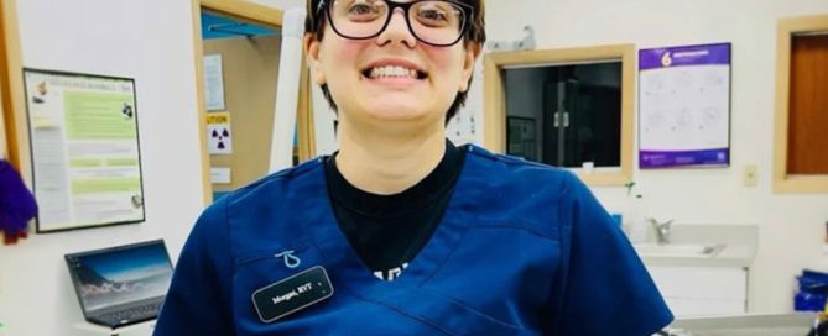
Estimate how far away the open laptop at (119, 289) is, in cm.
207.4
